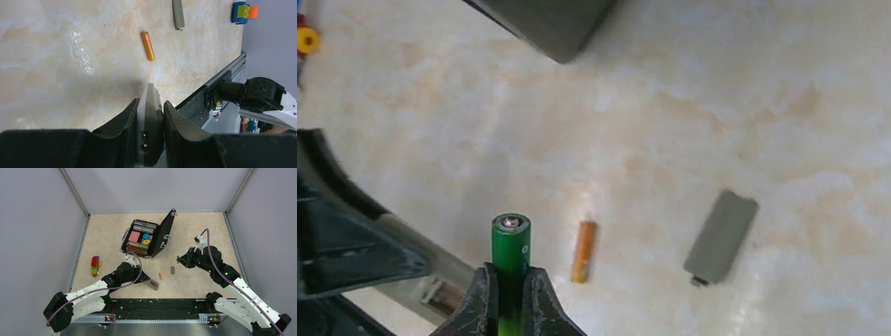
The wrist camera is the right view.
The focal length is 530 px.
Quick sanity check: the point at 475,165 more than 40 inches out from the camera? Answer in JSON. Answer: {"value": false}
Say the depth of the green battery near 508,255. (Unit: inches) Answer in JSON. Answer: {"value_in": 5.3}
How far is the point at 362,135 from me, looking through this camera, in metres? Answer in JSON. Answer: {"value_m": 0.510}
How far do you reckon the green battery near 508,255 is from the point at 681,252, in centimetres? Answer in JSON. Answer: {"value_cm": 23.0}
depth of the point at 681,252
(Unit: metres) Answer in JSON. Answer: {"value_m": 0.348}
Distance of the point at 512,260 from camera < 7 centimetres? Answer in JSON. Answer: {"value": false}
